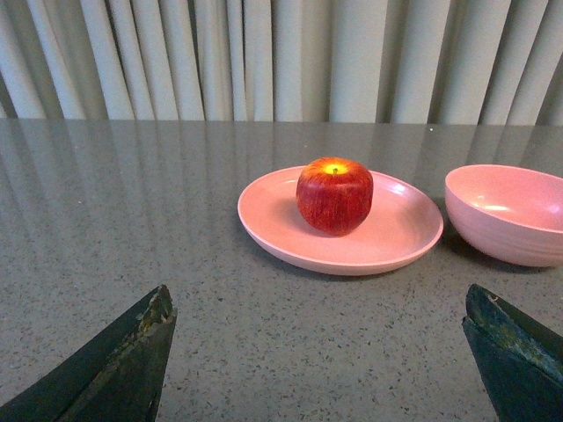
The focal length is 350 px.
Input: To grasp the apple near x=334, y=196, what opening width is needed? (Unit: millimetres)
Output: approx. 70 mm
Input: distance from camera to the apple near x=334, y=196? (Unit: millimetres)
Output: approx. 300 mm
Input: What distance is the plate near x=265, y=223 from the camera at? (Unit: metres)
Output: approx. 0.349 m
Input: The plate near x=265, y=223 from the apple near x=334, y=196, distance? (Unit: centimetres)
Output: approx. 8.2 cm
